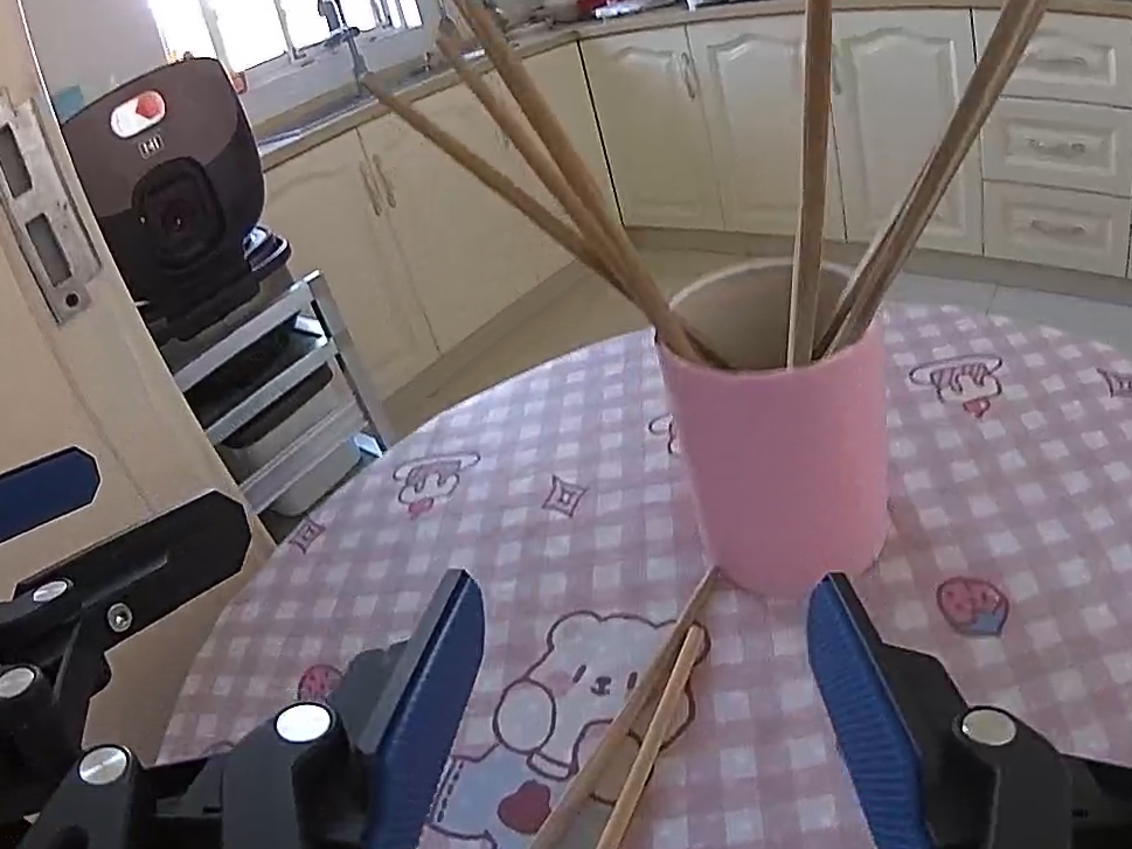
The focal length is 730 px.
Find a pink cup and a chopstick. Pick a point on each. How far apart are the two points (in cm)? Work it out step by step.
Pink cup: at (784, 453), depth ≈ 23.6 cm
Chopstick: at (616, 744), depth ≈ 23.7 cm
Gap in the image plane ≈ 11.9 cm
Depth gap = 23.7 - 23.6 = 0.1 cm
Distance = sqrt(gap in the image plane^2 + depth gap^2) = sqrt(11.9^2 + 0.1^2) = 11.9 cm
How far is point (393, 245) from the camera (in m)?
1.703
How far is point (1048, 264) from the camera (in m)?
1.648
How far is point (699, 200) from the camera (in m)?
2.200
